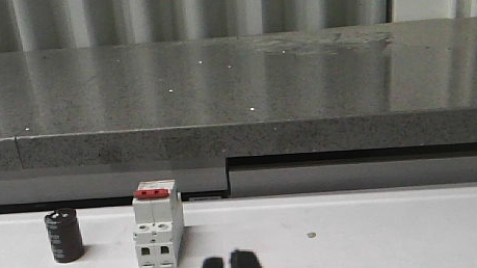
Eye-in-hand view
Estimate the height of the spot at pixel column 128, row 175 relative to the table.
Approximately 4.0 centimeters.
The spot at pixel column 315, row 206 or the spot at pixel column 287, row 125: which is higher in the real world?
The spot at pixel column 287, row 125.
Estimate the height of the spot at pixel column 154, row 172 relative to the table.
Approximately 3.9 centimeters.
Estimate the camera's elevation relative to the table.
Approximately 27.5 centimeters.
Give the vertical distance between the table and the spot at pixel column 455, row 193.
Approximately 0.0 centimeters.
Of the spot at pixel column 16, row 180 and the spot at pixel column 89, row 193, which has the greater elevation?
The spot at pixel column 16, row 180.
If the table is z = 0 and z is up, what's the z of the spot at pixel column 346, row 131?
Approximately 8.0 centimeters.
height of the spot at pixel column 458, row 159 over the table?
Approximately 2.9 centimeters.
